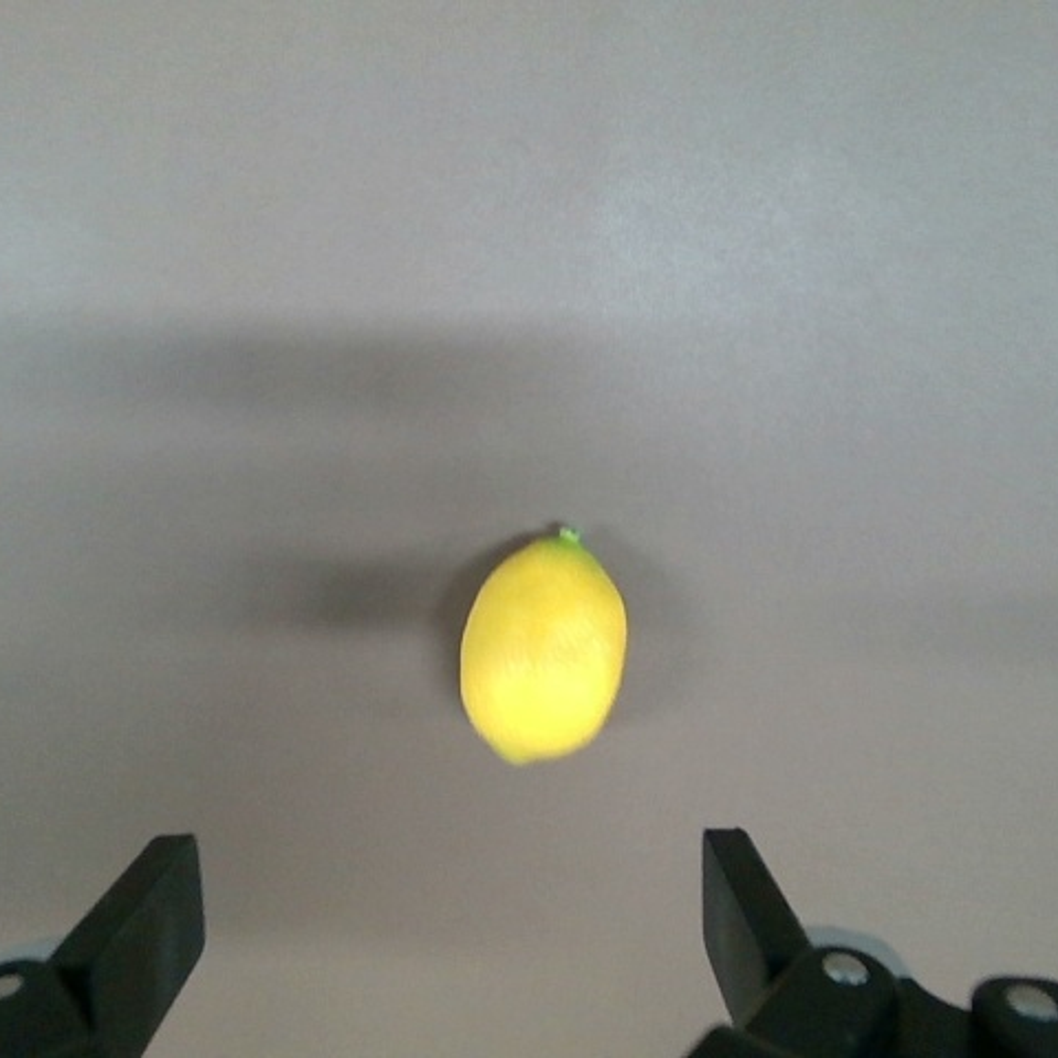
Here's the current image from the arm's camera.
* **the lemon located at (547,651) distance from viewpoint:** 278 mm
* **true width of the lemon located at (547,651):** 56 mm
